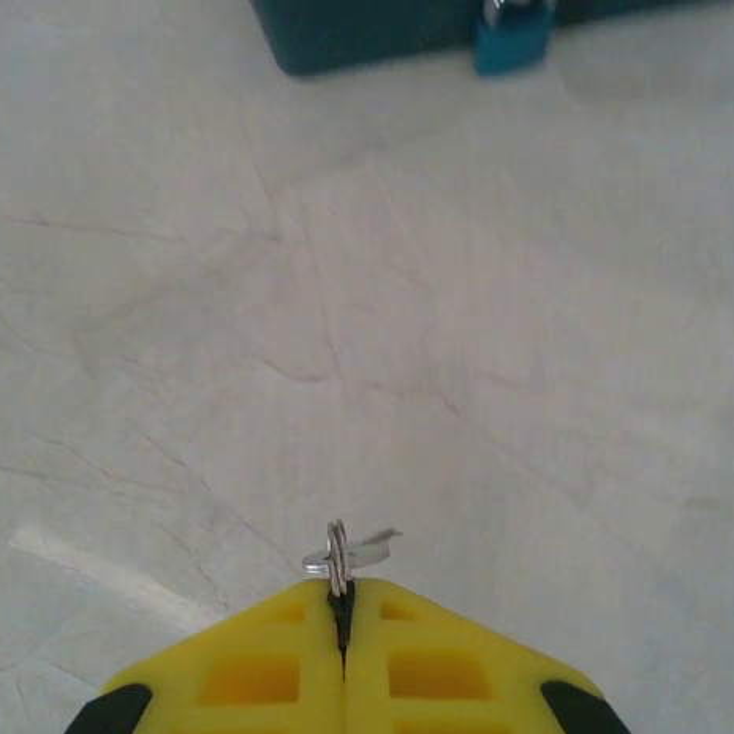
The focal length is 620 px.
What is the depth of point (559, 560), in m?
0.214
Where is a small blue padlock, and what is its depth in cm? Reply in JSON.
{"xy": [514, 35], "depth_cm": 19.7}
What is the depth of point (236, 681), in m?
0.073
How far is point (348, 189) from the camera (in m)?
0.228
